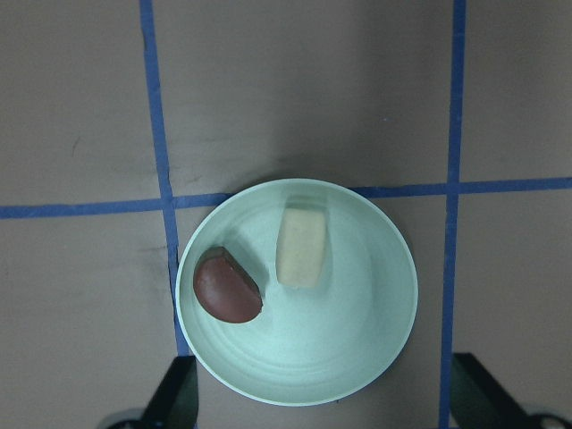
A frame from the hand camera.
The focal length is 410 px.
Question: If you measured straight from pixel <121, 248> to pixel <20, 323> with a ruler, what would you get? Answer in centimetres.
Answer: 12.0 centimetres

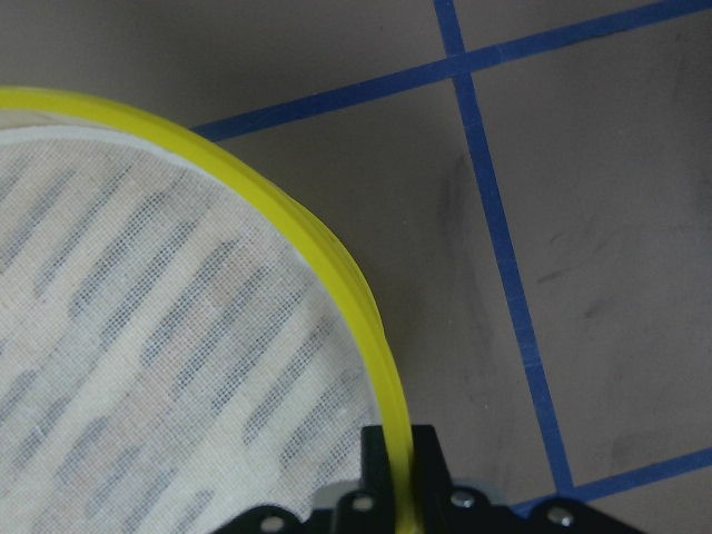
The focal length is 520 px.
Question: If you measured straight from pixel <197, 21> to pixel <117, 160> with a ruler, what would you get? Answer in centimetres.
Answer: 13.3 centimetres

